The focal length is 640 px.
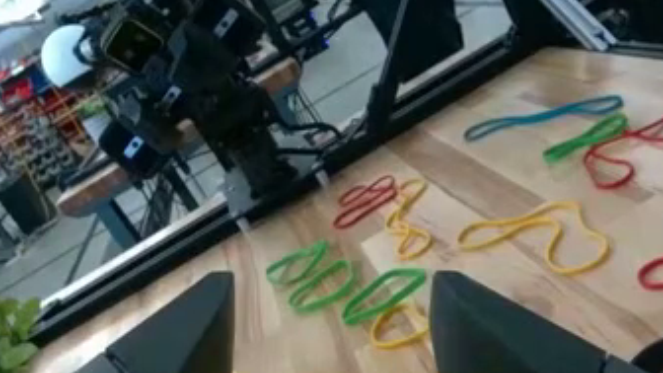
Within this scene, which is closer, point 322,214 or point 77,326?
point 322,214

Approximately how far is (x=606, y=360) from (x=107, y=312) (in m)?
0.743

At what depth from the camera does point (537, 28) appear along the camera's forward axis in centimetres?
74.1

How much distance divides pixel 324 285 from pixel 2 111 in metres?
4.402

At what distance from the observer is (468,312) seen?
0.090 m

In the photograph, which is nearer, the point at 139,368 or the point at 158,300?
the point at 139,368

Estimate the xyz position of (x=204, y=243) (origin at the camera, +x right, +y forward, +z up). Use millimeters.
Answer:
(-154, 761, -69)

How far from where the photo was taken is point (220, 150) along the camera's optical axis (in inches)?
29.23

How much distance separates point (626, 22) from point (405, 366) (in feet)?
1.592

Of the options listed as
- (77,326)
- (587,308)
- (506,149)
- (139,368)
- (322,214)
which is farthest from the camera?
(77,326)

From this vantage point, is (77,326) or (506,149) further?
(77,326)

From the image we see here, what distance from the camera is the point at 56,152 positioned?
14.319 feet

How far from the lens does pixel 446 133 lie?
0.696 meters

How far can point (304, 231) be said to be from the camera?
659 mm

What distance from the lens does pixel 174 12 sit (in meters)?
0.609

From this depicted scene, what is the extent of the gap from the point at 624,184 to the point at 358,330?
0.208m

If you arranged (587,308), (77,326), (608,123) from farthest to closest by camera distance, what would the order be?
(77,326), (608,123), (587,308)

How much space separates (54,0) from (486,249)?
4.583 meters

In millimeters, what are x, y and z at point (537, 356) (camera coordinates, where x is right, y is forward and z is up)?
(24, 76, -20)

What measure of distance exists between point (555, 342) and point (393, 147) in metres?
0.665

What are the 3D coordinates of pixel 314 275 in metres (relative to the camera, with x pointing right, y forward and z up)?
(-0.016, 0.562, -0.078)

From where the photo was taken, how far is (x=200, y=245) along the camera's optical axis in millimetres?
761

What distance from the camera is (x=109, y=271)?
2.662 ft
